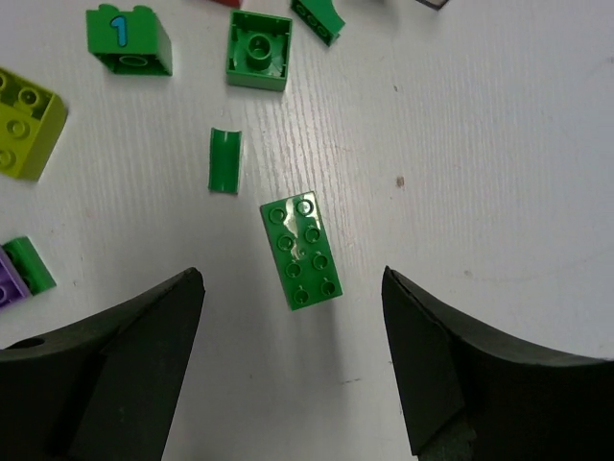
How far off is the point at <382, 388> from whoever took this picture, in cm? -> 23.9 centimetres
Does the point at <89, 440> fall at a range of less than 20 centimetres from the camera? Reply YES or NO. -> YES
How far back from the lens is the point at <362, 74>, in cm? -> 22.1 centimetres
